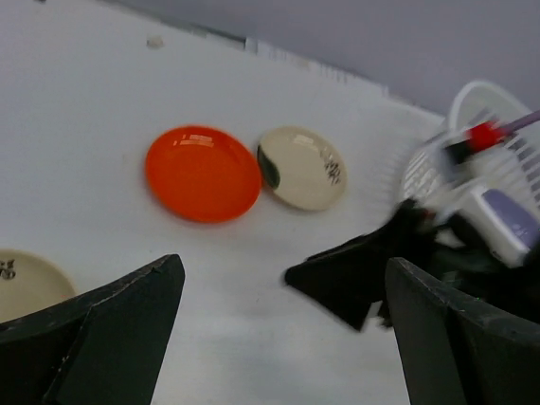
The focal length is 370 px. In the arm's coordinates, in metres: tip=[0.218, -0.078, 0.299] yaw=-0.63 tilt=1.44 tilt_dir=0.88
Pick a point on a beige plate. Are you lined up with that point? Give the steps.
Beige plate: pixel (301, 166)
Where the gripper would land if lowered vertically: (172, 371)
Gap right in the image ≈ 0.134 m
Gap up in the image ≈ 0.298 m
Image right, in the arm's axes = (cos(yaw), sin(yaw)) = (cos(-0.63), sin(-0.63)) = (0.808, -0.589)
Image up, in the arm's axes = (-sin(yaw), cos(yaw)) = (0.589, 0.808)
Move = gap right × image right + gap up × image up = 0.134 × (0.808, -0.589) + 0.298 × (0.589, 0.808) = (0.284, 0.162) m
Goal = tip + move = (0.218, -0.078) + (0.284, 0.162) = (0.502, 0.084) m
Length of the move = √(0.284² + 0.162²) = 0.327 m
Lined up (within 0.02 m)? 0.327 ≥ 0.02, so no
